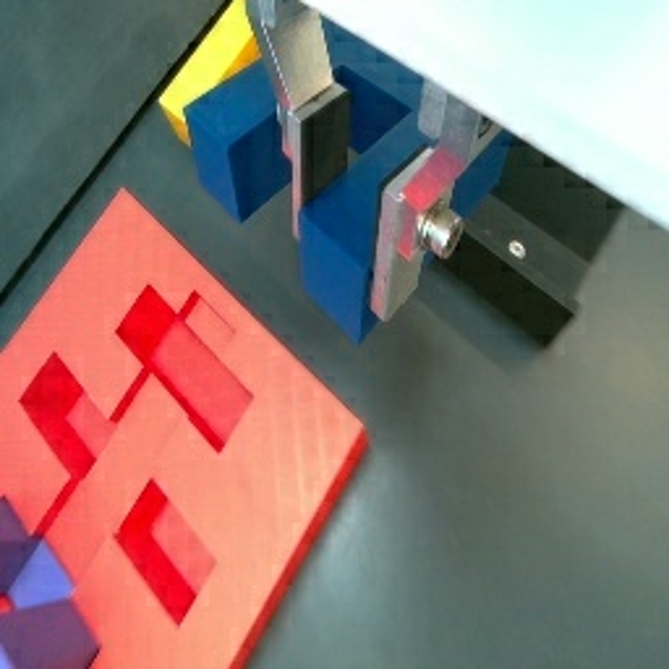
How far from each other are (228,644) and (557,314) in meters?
0.24

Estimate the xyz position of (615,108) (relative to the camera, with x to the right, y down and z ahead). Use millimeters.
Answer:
(42, -25, 59)

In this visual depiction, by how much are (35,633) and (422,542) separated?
0.22 meters

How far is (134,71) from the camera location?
1.268ft

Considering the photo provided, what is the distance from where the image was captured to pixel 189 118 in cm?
18.4

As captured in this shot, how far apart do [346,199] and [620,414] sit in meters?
0.24

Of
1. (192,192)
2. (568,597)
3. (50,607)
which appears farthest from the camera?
(192,192)

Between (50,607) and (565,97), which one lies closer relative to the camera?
(565,97)

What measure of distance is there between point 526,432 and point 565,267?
0.316 feet

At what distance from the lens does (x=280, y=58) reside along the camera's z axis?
12.7cm

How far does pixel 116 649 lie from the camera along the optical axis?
22.8 centimetres

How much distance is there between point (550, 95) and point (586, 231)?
273 mm

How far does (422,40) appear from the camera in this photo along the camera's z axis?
0.07m

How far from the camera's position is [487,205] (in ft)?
1.04

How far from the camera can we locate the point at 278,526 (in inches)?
9.17

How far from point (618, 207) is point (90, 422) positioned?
399 millimetres

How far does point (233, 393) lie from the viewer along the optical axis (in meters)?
0.30

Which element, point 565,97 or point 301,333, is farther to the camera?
point 301,333

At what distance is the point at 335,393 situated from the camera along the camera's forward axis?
0.994 ft

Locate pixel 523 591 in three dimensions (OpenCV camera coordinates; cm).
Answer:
(12.4, 12.0, 25.4)

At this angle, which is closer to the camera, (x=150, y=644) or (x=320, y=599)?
(x=150, y=644)

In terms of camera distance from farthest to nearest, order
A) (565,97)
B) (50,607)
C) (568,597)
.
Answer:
(568,597) > (50,607) > (565,97)

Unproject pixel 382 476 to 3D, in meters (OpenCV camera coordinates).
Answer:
(0.039, 0.072, 0.283)
